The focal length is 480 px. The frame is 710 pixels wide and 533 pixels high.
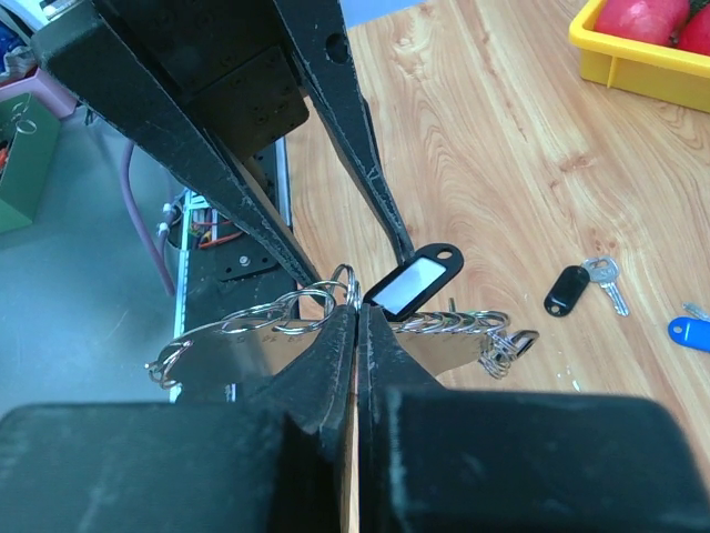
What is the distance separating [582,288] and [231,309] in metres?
0.318

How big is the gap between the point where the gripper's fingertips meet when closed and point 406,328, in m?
0.037

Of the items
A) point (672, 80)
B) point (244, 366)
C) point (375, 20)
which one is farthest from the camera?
point (375, 20)

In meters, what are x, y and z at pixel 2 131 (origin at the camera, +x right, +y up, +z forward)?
(-0.517, 0.198, 0.693)

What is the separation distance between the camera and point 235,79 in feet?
0.554

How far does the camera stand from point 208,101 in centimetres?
17.0

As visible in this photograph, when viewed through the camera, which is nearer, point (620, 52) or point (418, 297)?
point (418, 297)

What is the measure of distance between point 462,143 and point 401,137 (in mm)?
68

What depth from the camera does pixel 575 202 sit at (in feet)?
1.389

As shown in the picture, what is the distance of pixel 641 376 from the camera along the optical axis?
1.126 feet

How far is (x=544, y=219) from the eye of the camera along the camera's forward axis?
0.425 metres

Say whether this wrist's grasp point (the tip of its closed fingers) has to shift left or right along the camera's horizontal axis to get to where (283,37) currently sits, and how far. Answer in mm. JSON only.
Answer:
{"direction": "left", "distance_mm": 20}

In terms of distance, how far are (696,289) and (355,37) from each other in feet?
1.616

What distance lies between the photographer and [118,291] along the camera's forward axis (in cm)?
52.3

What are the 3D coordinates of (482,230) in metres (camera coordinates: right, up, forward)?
(0.117, 0.033, 0.437)

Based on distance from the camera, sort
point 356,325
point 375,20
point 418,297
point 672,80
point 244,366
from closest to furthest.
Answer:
point 356,325 → point 244,366 → point 418,297 → point 672,80 → point 375,20

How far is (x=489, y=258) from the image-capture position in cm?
42.2

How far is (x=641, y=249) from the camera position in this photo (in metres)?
0.387

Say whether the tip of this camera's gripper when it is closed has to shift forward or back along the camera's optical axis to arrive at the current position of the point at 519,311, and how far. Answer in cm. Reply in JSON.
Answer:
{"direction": "forward", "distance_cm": 24.2}

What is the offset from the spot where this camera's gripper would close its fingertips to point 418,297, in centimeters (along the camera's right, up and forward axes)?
(3.0, 0.5, 3.3)

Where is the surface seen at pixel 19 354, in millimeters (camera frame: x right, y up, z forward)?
(-369, -97, 521)

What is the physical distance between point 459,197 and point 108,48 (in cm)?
37.5

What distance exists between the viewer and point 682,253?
376 millimetres

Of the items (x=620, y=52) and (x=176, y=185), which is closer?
(x=620, y=52)

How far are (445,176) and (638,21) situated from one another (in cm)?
21.4

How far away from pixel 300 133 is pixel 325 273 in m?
0.199
